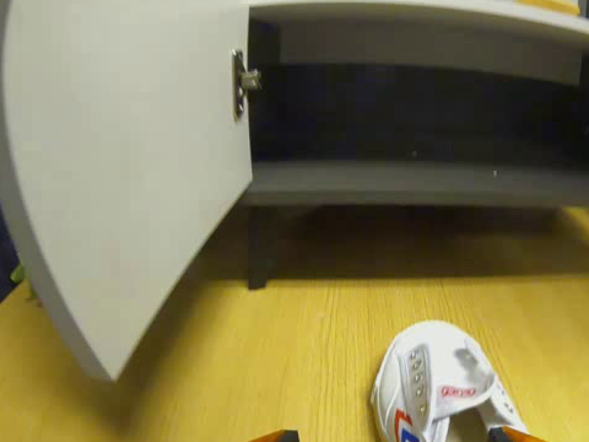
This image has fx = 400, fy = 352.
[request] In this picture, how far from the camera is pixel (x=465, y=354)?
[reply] 22.3 centimetres
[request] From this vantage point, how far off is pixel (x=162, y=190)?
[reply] 19.9 centimetres
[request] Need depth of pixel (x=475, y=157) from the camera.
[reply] 40.6 centimetres
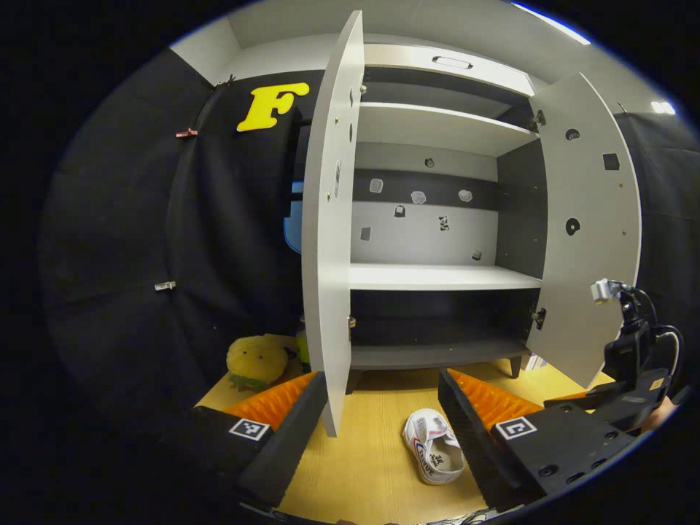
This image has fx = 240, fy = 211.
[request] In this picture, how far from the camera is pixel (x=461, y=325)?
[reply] 59.4 centimetres
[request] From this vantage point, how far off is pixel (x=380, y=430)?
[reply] 35.0 centimetres
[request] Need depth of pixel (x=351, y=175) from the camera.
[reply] 38.0 centimetres
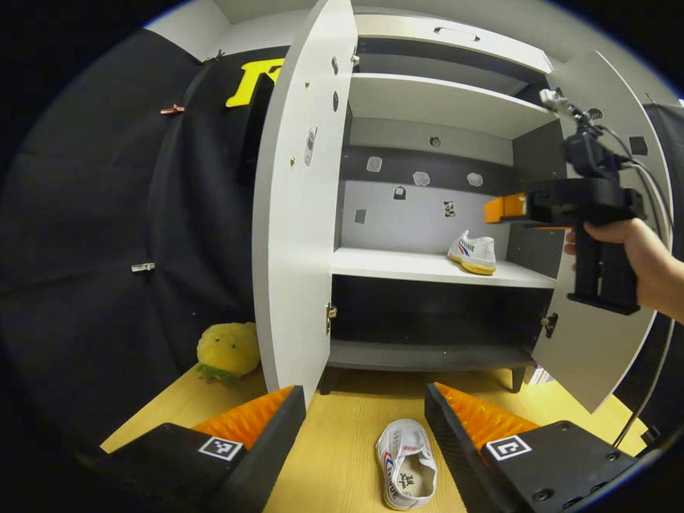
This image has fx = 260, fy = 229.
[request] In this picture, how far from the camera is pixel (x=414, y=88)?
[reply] 42.3 centimetres
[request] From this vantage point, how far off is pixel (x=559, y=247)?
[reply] 36.7 centimetres
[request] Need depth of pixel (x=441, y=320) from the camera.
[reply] 60.5 centimetres
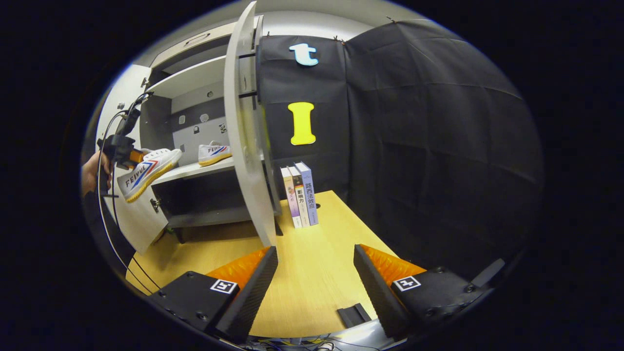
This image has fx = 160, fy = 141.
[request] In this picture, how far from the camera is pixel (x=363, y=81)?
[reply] 73.9 centimetres
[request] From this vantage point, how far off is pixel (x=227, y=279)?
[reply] 7.2 centimetres
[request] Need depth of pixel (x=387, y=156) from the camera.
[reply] 77.2 centimetres
